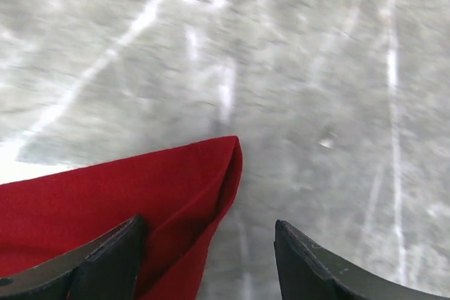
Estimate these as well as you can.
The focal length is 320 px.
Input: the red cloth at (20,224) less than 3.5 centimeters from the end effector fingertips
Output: no
